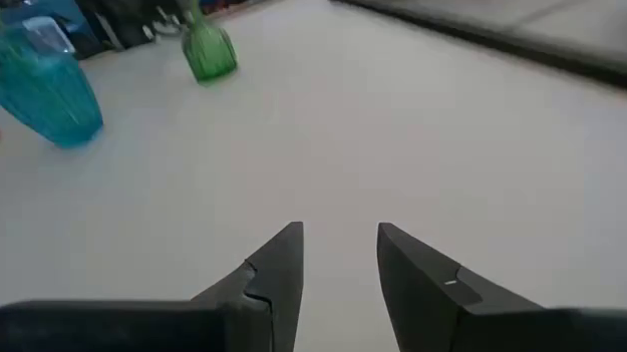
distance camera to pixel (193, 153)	32 cm
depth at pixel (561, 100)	26 cm
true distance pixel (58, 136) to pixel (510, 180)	45 cm
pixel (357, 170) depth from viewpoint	25 cm
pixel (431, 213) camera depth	21 cm
